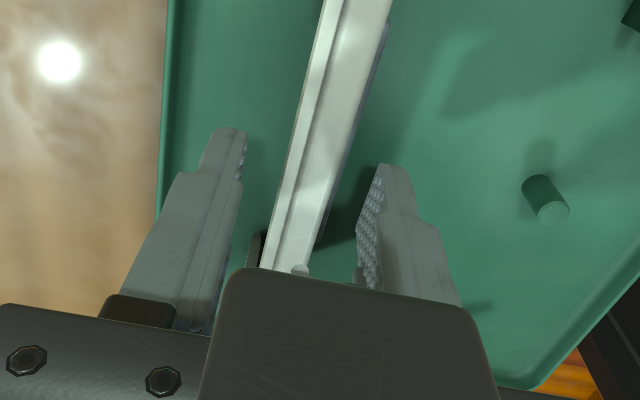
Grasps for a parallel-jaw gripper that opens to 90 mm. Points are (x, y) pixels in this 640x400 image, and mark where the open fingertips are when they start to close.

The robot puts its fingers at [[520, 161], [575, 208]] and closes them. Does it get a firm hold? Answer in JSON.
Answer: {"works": true}

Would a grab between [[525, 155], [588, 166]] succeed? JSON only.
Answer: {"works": false, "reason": "slips"}

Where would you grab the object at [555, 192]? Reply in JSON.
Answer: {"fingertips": [[503, 210], [579, 171]]}

